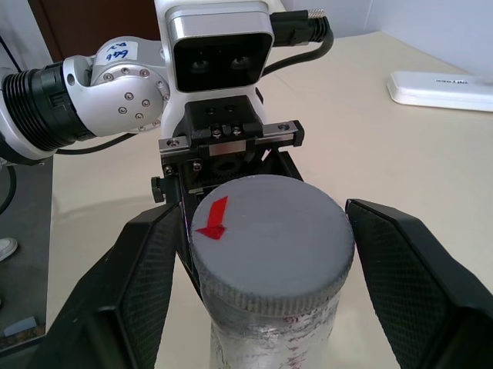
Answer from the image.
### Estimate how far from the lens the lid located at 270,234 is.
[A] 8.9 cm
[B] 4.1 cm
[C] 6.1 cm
A

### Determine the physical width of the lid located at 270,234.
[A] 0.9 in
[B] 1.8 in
B

